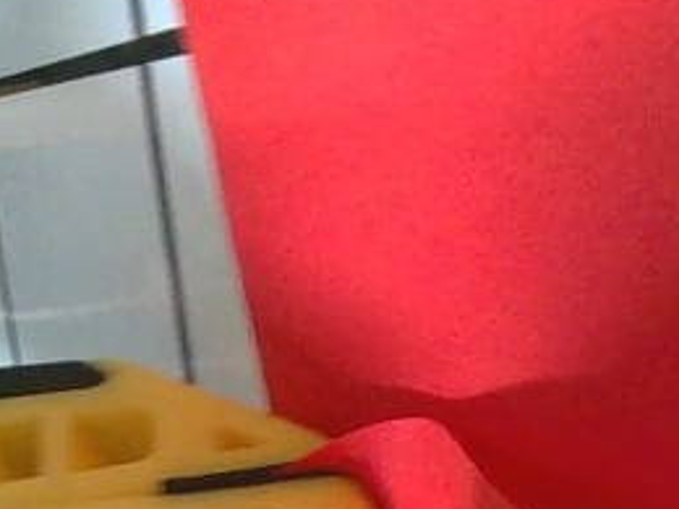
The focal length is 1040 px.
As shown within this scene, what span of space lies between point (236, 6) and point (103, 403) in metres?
0.053

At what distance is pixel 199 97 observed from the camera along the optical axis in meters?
0.148

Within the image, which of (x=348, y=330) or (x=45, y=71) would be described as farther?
(x=45, y=71)

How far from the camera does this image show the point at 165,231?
0.548 feet

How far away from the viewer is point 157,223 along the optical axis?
17.0 centimetres

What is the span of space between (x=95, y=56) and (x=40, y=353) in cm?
8.6

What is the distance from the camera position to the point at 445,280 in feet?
0.350

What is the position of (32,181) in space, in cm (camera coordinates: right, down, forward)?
(-6.4, -1.5, 21.8)

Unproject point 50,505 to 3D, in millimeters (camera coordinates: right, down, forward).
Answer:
(-33, 28, 118)

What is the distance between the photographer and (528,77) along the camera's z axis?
0.093m

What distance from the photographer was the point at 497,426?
104 mm

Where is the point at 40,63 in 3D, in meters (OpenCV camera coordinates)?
(-0.057, -0.037, 0.202)

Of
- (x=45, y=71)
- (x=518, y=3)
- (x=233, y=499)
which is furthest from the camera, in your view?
(x=45, y=71)

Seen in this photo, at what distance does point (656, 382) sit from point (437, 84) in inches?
1.45

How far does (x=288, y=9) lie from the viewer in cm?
12.3

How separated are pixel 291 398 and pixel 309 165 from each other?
33 mm

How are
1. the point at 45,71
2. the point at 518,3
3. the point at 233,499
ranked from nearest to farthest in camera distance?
1. the point at 518,3
2. the point at 233,499
3. the point at 45,71

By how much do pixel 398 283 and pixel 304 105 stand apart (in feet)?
0.084

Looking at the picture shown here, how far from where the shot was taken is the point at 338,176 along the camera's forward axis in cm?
12.0

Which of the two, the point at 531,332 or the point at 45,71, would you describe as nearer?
the point at 531,332

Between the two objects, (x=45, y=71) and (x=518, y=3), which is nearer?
(x=518, y=3)

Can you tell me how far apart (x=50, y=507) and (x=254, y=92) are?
5.6 centimetres

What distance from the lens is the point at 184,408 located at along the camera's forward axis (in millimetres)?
132
